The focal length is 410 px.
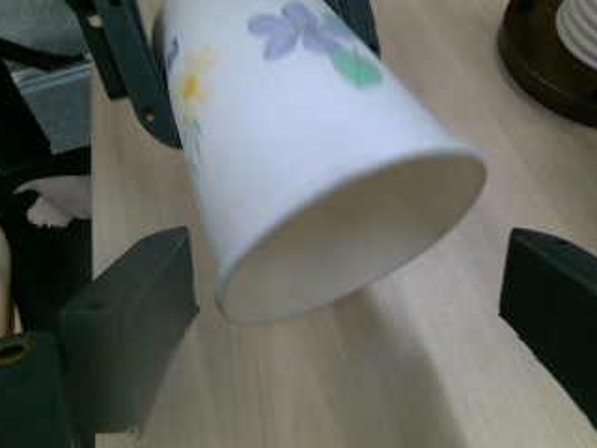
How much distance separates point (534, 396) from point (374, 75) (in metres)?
0.12

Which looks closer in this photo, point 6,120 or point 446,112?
point 446,112

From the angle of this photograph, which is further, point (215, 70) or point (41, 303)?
point (41, 303)

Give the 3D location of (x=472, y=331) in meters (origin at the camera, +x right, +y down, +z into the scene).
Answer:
(0.062, 0.038, 0.143)

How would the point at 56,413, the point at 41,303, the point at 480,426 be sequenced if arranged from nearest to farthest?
the point at 56,413 → the point at 480,426 → the point at 41,303

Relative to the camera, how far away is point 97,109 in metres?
0.22

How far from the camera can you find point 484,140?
7.03 inches

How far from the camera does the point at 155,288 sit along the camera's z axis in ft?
0.21

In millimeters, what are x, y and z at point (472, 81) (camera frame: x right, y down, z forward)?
(85, -70, 195)

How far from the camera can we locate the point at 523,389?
133 mm

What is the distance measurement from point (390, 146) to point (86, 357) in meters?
0.05

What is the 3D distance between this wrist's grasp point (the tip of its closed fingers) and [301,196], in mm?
51

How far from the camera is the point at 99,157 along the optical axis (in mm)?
200

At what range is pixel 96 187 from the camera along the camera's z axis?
19.1 centimetres

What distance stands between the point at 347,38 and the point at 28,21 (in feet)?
5.86

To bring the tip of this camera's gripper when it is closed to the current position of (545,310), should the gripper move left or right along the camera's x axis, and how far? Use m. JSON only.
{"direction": "right", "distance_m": 0.037}

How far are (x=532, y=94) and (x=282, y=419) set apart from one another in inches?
6.97

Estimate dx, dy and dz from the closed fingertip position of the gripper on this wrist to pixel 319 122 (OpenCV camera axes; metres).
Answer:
(-0.009, -0.024, -0.042)

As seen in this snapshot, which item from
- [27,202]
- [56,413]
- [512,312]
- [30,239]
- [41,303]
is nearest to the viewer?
[56,413]

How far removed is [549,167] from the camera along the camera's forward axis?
0.553 ft

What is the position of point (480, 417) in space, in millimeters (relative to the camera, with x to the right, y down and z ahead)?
(60, 63, 131)

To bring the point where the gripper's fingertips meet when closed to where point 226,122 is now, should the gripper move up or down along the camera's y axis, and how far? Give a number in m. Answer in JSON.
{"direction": "up", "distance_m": 0.026}

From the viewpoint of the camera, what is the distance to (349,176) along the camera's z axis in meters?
0.06

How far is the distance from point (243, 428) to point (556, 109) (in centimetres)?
18.6

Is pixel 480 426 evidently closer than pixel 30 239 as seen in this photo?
Yes

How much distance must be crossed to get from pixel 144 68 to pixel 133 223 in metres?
0.09

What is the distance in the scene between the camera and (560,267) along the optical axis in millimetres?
74
